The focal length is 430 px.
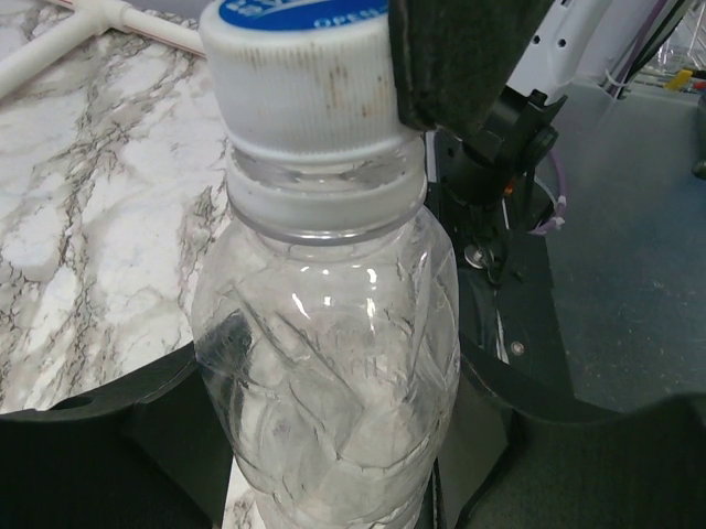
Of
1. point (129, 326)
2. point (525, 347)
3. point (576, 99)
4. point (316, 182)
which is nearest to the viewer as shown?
point (316, 182)

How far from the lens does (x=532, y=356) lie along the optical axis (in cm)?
38.5

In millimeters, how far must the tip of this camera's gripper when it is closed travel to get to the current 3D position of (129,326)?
263

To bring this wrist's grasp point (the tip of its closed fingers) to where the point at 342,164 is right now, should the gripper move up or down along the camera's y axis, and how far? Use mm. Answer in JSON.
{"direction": "up", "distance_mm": 33}

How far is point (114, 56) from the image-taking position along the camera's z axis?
51.9cm

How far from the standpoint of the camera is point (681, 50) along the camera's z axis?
729 mm

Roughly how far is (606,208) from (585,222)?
42mm

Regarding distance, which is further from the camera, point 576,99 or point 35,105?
point 576,99

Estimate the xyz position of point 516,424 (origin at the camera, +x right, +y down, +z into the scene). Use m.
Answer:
(0.024, 0.023, 0.063)

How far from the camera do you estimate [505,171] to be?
0.410m

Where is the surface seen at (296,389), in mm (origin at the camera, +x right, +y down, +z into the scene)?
(-11, 22, 79)

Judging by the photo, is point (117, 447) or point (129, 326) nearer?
point (117, 447)

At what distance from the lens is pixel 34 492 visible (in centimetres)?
5.5

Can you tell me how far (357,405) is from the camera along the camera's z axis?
0.078m

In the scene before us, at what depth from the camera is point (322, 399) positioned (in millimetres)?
78

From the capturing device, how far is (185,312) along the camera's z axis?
357mm

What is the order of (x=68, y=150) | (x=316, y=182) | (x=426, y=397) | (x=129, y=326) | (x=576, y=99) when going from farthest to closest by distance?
(x=576, y=99) → (x=68, y=150) → (x=129, y=326) → (x=426, y=397) → (x=316, y=182)

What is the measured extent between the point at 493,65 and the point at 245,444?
85 mm

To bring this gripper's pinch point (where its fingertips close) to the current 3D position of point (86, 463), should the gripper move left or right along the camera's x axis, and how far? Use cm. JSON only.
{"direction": "left", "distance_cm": 3.1}

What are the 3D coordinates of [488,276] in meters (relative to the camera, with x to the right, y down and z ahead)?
(0.129, 0.006, 0.424)

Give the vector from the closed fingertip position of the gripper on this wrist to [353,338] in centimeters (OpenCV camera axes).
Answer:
(0.6, -0.7, -7.4)

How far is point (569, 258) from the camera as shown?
0.456 metres

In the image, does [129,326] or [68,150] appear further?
[68,150]

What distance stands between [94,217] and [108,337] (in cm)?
12.5

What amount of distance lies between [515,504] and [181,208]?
16.05 inches

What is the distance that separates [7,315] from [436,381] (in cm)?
38.0

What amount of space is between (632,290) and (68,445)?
50.8 cm
